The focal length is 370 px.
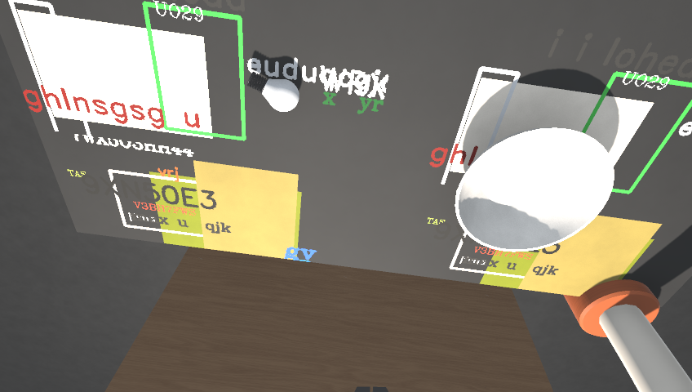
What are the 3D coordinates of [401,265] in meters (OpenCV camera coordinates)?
(0.067, 0.084, 0.451)

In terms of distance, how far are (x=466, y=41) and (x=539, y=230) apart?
20.4 cm

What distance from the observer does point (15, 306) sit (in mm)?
1768

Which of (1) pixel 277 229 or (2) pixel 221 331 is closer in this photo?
(1) pixel 277 229

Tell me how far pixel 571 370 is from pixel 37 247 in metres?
2.504

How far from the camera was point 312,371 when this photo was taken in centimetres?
64.7

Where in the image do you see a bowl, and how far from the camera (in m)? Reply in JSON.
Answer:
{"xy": [534, 189], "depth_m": 0.375}

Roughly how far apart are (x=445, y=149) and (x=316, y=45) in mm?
154

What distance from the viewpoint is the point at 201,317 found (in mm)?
706

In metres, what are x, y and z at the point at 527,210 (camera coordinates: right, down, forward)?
(0.189, 0.015, 0.384)

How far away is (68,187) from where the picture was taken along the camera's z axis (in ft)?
1.342

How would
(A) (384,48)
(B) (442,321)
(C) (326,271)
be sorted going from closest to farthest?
(A) (384,48) → (B) (442,321) → (C) (326,271)

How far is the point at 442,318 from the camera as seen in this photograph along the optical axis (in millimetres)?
775

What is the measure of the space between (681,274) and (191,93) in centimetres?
58.0

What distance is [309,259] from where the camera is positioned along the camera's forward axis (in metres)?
0.454

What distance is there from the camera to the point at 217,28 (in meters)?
0.306

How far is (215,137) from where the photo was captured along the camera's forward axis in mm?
364

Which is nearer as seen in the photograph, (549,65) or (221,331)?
(549,65)

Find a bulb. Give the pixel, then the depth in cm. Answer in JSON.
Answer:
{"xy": [276, 91], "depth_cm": 30.9}
